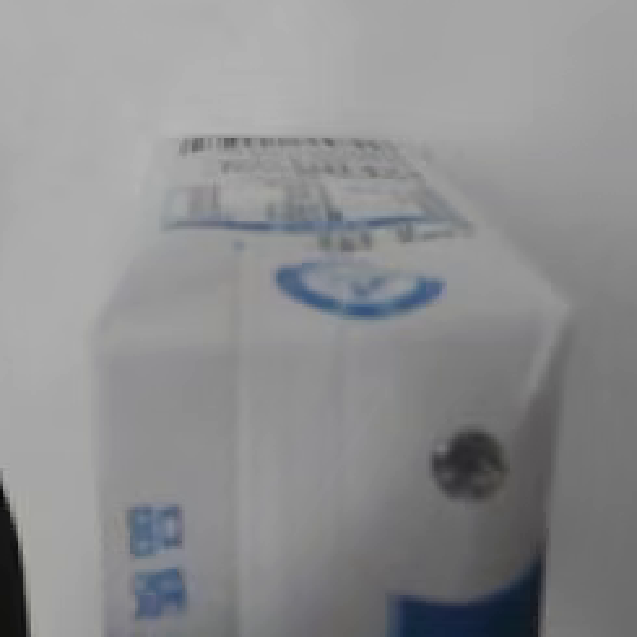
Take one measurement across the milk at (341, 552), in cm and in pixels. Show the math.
Actual span ≈ 3.5 cm
Edges: (105, 552), (547, 552)
Span in pixels = 547 - 105 = 442 px
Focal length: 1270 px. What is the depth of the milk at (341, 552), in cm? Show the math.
Depth = focal length · actual span / span in pixels = 1270 · 3.5 / 442 = 10.1 cm
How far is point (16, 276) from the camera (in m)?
0.198
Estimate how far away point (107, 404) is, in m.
0.095
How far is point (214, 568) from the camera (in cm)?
9.8
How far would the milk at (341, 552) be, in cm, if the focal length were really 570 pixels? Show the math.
Depth = focal length · actual span / span in pixels = 570 · 3.5 / 442 = 4.5 cm
